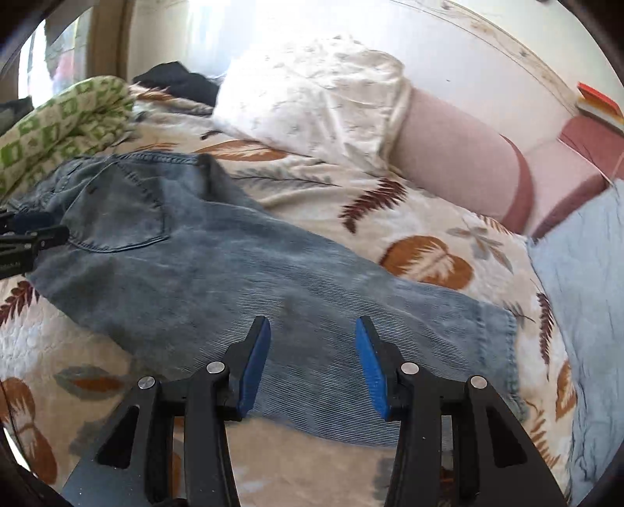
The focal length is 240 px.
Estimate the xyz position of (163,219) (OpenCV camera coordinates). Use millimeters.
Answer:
(-155, -43, 218)

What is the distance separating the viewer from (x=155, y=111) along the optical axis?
1.364ft

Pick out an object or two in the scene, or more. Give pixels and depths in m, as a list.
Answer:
- bed (331, 218): 0.296 m
- pink bolster (452, 164): 0.423 m
- white sprigged pillow (312, 98): 0.350 m

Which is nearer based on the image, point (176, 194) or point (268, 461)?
point (268, 461)

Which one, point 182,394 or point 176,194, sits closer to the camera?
point 182,394

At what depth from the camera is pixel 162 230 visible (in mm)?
210

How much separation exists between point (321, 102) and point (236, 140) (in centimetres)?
18.1

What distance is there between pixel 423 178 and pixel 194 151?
0.457m

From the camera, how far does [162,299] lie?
0.156 meters

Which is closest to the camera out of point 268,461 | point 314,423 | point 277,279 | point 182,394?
point 182,394

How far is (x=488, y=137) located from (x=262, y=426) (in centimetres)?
67.3

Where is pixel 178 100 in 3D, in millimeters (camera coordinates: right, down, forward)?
(-322, -393, 426)

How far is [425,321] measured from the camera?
7.47 inches

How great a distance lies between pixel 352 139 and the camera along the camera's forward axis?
36.4cm

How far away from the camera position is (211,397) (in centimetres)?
6.0

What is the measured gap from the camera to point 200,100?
17.65 inches

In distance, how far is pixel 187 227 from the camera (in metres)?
0.222

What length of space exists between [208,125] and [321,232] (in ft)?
1.280
